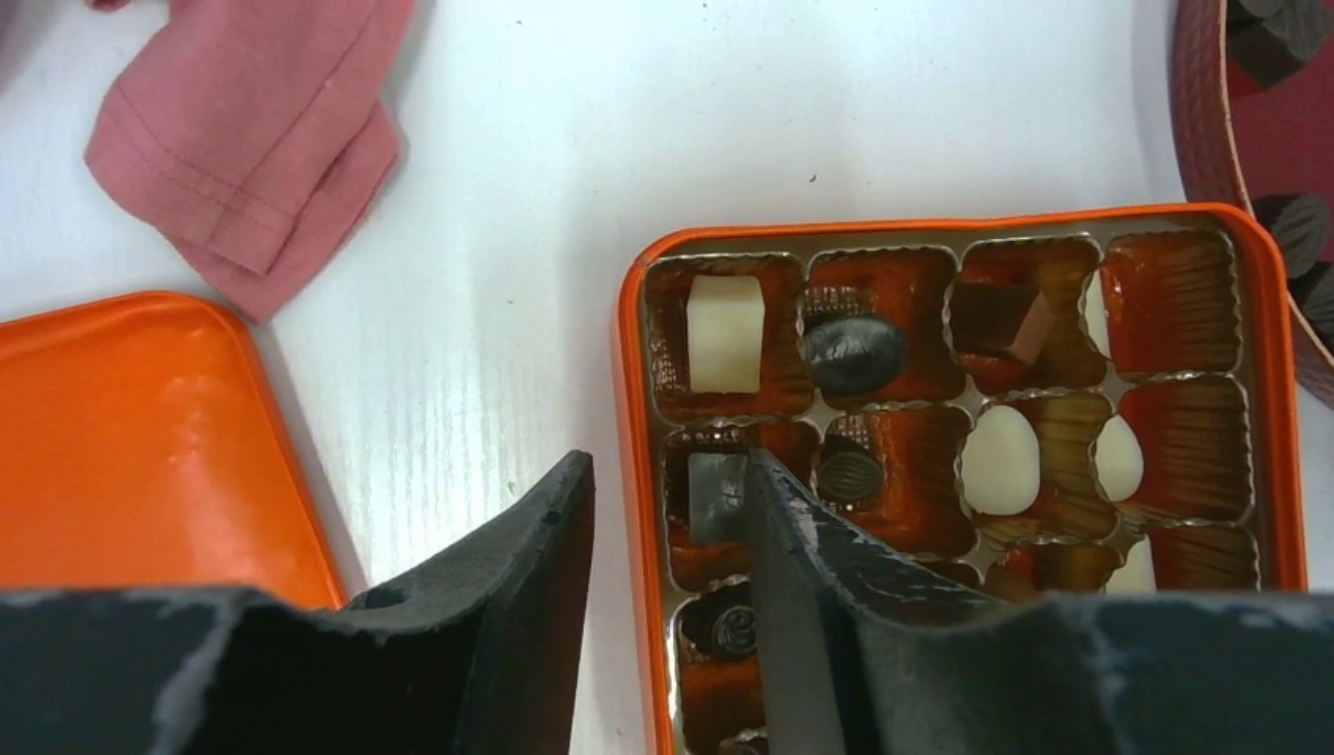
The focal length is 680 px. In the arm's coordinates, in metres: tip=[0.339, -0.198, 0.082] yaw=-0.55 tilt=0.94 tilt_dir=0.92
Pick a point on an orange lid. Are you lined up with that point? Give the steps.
Orange lid: at (154, 496)
Spot straight below the gripper: (658, 458)
Offset right in the image ≈ -0.142 m
Offset up in the image ≈ -0.012 m
Image right, in the arm's axes = (cos(yaw), sin(yaw)) = (cos(-0.55), sin(-0.55)) = (0.853, -0.523)
Image up, in the arm's axes = (-sin(yaw), cos(yaw)) = (0.523, 0.853)
Move = offset right × image right + offset up × image up = -0.142 × (0.853, -0.523) + (-0.012) × (0.523, 0.853) = (-0.127, 0.064) m
New position = tip + move = (0.339, -0.198) + (-0.127, 0.064) = (0.212, -0.134) m
Distance to move = √((-0.127)² + 0.064²) = 0.142 m
Lined up (within 0.02 m)? 0.142 ≥ 0.02, so no
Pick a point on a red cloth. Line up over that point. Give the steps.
Red cloth: at (243, 148)
Spot straight below the gripper: (658, 458)
Offset right in the image ≈ -0.110 m
Offset up in the image ≈ 0.083 m
Image right, in the arm's axes = (cos(yaw), sin(yaw)) = (cos(-0.55), sin(-0.55)) = (0.853, -0.523)
Image up, in the arm's axes = (-sin(yaw), cos(yaw)) = (0.523, 0.853)
Move = offset right × image right + offset up × image up = -0.110 × (0.853, -0.523) + 0.083 × (0.523, 0.853) = (-0.050, 0.128) m
New position = tip + move = (0.339, -0.198) + (-0.050, 0.128) = (0.289, -0.070) m
Distance to move = √((-0.050)² + 0.128²) = 0.137 m
Lined up to begin with (within 0.02 m)? 0.137 ≥ 0.02, so no
